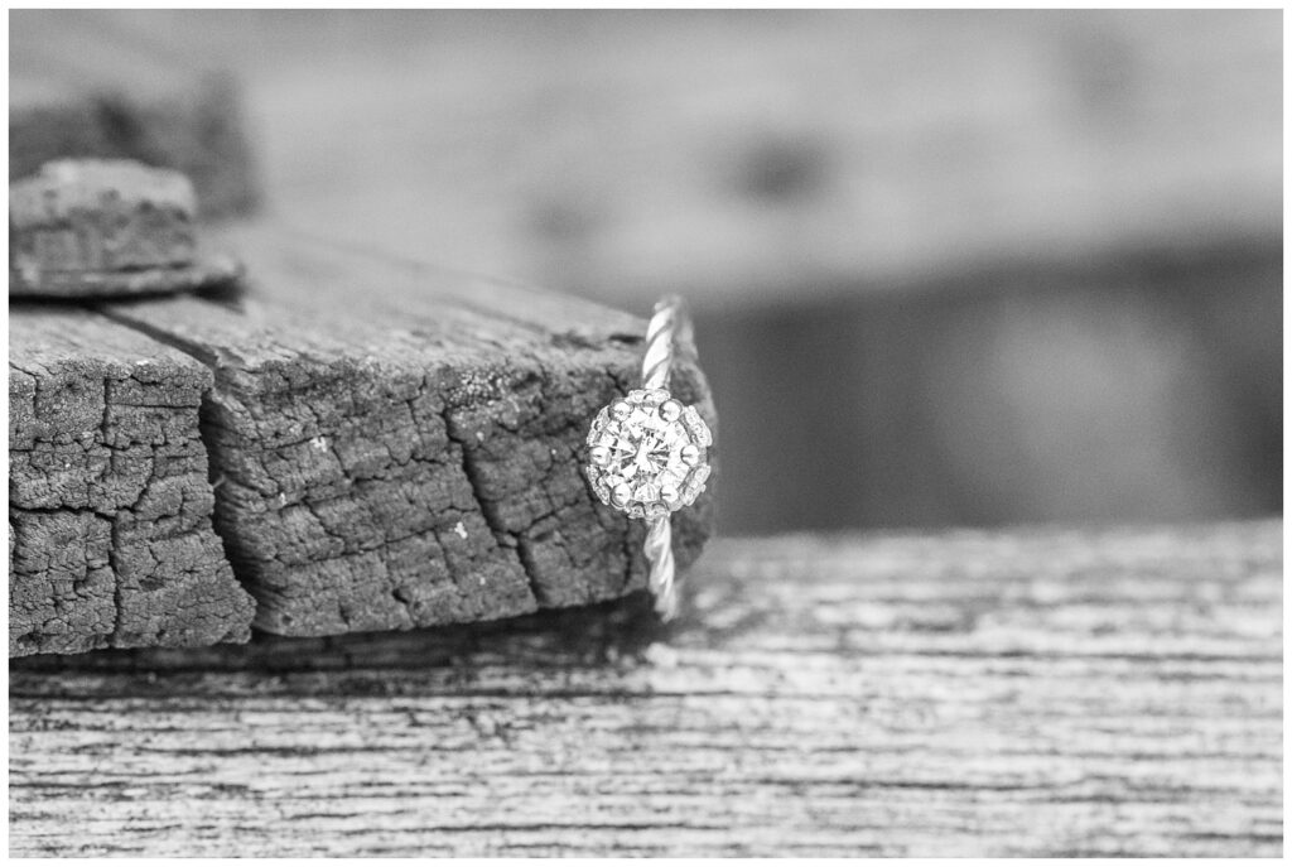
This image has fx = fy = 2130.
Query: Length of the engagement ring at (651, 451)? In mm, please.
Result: roughly 20 millimeters
